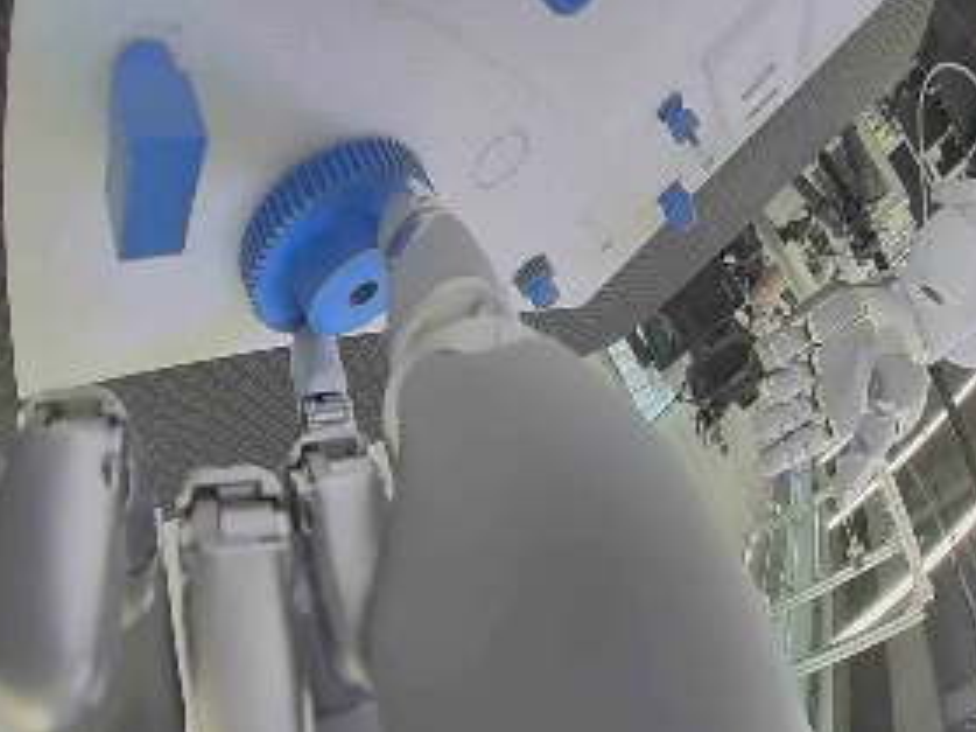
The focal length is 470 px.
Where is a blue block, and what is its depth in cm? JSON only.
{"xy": [155, 145], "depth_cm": 5.6}
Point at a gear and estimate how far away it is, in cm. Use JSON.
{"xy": [313, 243], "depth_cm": 11.7}
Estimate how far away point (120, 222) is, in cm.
6.4
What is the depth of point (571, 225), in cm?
24.5
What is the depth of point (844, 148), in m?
0.583
